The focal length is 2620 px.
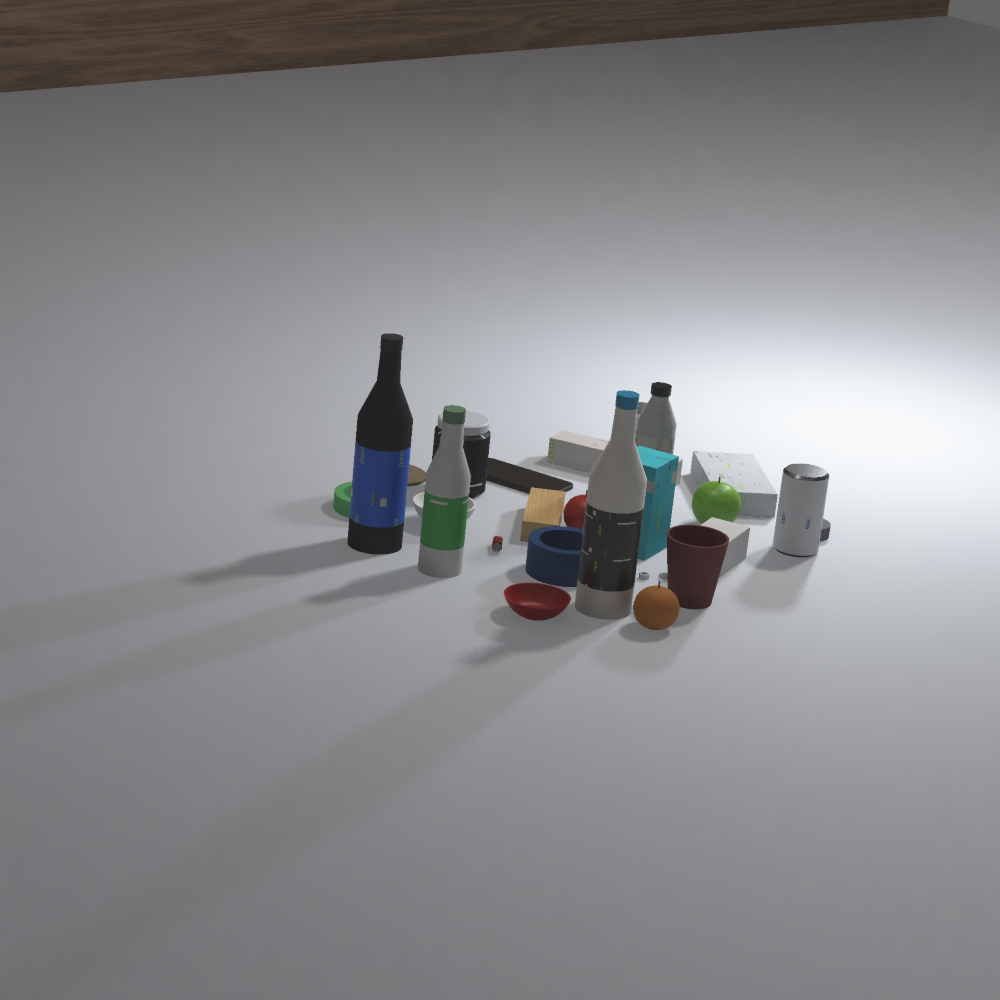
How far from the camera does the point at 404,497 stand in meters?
3.59

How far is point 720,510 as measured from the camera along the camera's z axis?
3781 millimetres

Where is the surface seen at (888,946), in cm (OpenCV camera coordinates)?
(40.0, 46.0, 269.8)

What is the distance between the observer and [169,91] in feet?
20.68

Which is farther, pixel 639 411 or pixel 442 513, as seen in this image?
pixel 639 411

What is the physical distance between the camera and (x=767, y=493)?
12.696 feet

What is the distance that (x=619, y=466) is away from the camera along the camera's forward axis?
3388mm

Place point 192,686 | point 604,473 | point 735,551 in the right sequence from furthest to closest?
point 735,551
point 604,473
point 192,686

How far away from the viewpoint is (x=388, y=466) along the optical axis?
139.66 inches

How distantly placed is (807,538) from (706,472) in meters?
0.26

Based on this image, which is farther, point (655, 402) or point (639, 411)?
point (639, 411)

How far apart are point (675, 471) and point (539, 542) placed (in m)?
0.25

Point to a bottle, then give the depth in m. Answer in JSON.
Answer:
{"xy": [381, 459], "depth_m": 3.542}

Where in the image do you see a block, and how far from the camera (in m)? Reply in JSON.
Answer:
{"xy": [542, 510], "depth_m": 3.728}

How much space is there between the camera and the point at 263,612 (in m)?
3.36

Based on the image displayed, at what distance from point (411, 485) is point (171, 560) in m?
0.48

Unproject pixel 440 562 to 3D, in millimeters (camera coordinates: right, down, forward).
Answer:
(-80, 84, 3525)

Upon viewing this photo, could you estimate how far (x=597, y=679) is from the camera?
3.27 meters

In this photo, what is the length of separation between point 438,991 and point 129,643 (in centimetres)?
86.0
